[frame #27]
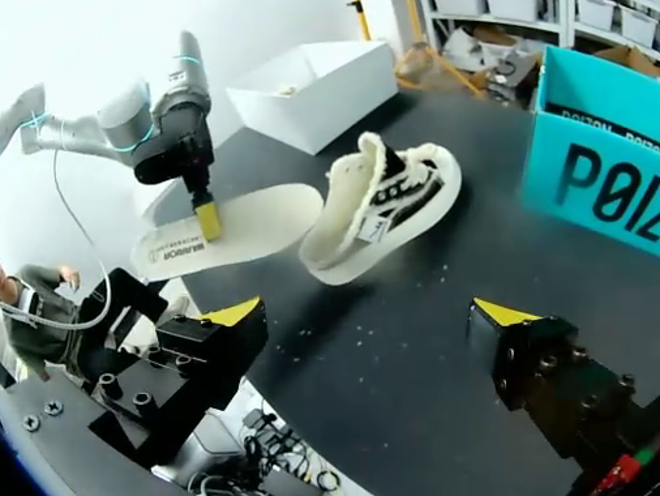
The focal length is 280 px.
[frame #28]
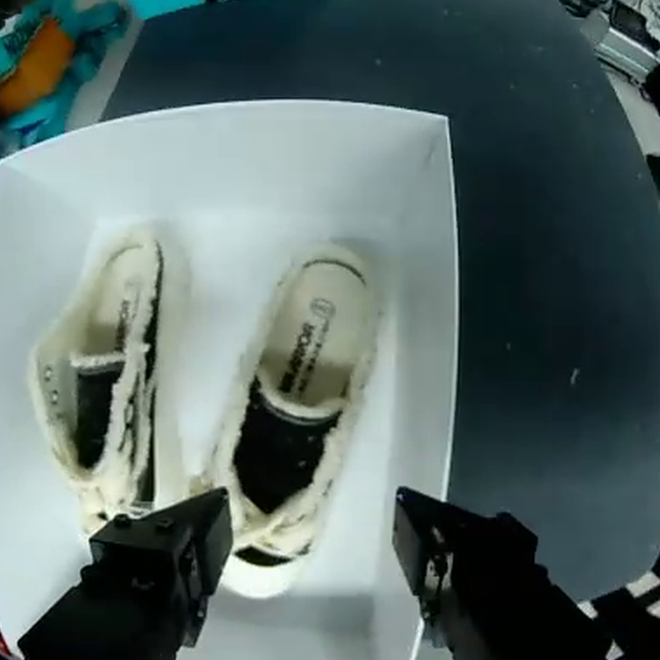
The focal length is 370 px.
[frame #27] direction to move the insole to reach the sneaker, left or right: right
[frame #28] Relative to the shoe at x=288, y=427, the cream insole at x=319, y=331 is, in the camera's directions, 2 cm to the right, 6 cm up and 3 cm forward.
